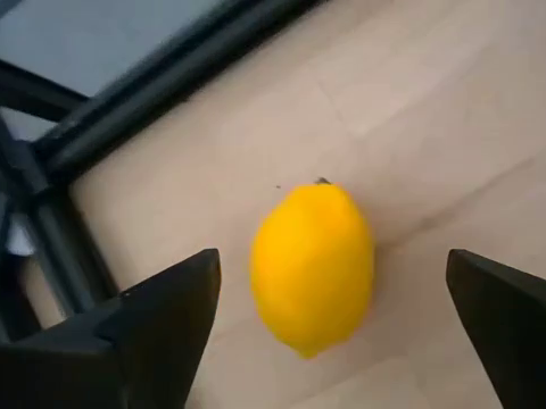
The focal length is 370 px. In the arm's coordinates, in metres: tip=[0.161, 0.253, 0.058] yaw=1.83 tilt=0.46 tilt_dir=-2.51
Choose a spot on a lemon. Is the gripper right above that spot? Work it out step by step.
Lemon: pixel (313, 245)
Where the gripper would land: (341, 266)
Gap right in the picture ≈ -0.010 m
Gap up in the picture ≈ 0.007 m
Picture right, in the arm's axes = (cos(yaw), sin(yaw)) = (cos(1.83), sin(1.83)) = (-0.256, 0.967)
Picture up, in the arm's axes = (-sin(yaw), cos(yaw)) = (-0.967, -0.256)
Move = gap right × picture right + gap up × picture up = -0.010 × (-0.256, 0.967) + 0.007 × (-0.967, -0.256) = (-0.004, -0.011) m
Target = tip + move = (0.161, 0.253) + (-0.004, -0.011) = (0.157, 0.242) m
Length of the move = √((-0.004)² + (-0.011)²) = 0.012 m
Lined up (within 0.02 m)? 0.012 < 0.02, so yes
